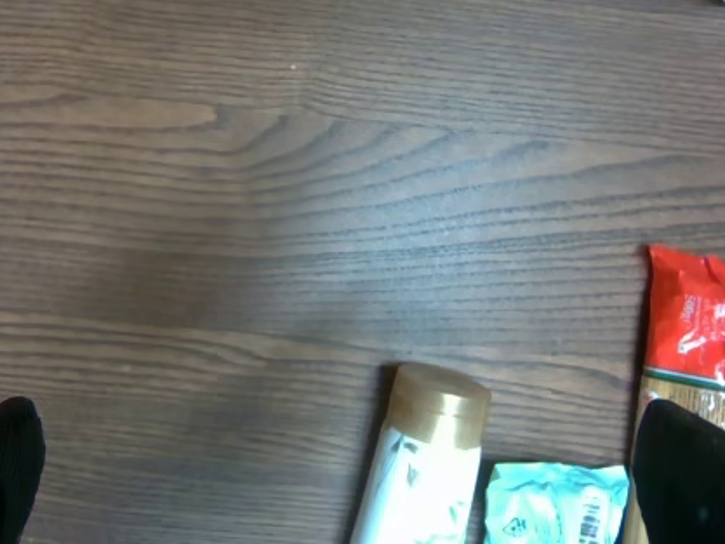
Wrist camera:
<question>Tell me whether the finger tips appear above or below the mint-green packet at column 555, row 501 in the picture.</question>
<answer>Above.</answer>
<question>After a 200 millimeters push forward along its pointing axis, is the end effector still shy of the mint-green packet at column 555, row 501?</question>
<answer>No.</answer>
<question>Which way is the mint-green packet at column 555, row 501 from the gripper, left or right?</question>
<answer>Right.</answer>
